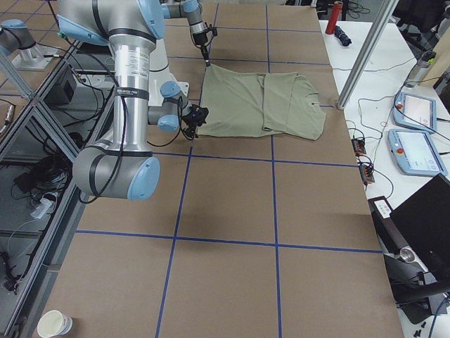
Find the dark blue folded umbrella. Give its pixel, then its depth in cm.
(339, 34), 201.8 cm
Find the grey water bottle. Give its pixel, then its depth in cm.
(420, 67), 160.9 cm
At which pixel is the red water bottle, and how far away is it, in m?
(333, 19), 1.991 m
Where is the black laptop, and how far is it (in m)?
(425, 217), 0.861 m
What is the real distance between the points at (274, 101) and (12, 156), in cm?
214.3
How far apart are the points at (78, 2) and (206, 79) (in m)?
0.93
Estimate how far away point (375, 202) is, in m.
1.15
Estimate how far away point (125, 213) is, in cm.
108.0
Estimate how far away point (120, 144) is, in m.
0.65
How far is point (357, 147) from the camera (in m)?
1.37
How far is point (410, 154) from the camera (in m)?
1.36
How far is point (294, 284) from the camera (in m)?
0.93
